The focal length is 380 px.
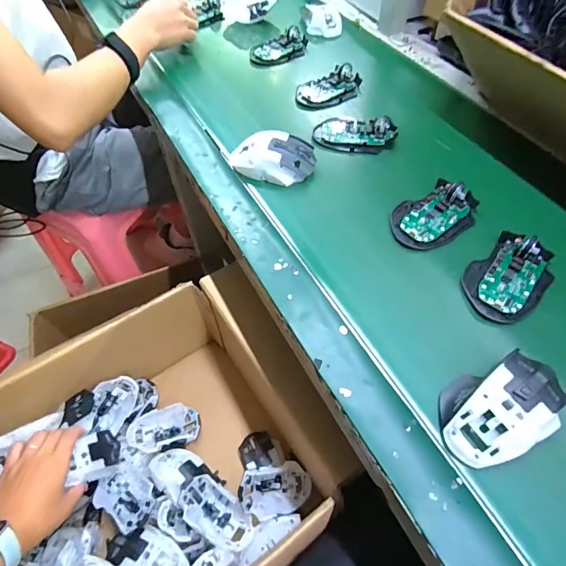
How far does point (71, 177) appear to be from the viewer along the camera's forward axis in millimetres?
774

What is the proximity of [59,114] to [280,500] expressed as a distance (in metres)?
0.643

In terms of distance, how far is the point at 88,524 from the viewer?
1.881 ft

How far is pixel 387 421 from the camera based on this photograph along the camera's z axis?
335 millimetres

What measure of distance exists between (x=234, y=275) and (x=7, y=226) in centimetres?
70.0

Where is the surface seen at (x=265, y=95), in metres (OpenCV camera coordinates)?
(-0.028, -0.307, 0.625)

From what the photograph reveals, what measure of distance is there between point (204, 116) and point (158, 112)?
69mm

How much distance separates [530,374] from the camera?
32.8 centimetres

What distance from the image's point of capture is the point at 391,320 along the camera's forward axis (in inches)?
15.92

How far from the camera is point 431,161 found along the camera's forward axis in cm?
54.2

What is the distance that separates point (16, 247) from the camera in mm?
1479

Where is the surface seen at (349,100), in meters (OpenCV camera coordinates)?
(0.106, -0.291, 0.608)

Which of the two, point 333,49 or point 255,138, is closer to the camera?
point 255,138

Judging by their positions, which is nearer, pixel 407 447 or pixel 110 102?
pixel 407 447

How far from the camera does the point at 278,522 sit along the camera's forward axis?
0.541m

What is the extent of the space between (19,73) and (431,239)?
0.565m

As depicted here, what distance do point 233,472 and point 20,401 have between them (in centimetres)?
33.9

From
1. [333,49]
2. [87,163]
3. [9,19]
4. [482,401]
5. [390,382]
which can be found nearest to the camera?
[482,401]

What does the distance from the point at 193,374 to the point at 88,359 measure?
0.194 metres

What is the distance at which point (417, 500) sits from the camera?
30.2cm

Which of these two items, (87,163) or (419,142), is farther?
(87,163)

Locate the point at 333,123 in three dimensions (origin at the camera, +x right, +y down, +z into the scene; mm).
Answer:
(74, -235, 562)

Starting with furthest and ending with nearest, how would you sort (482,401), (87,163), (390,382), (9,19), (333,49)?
(87,163) > (333,49) > (9,19) > (390,382) > (482,401)
